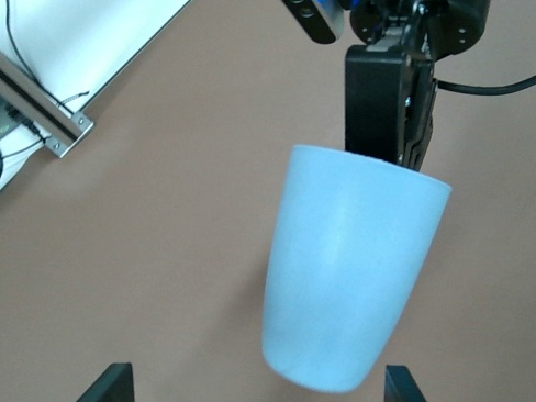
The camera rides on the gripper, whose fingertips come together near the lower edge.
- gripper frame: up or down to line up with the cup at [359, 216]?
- up
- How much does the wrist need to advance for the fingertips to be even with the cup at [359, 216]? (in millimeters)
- 71 mm
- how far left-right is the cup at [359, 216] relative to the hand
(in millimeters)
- 50 mm right
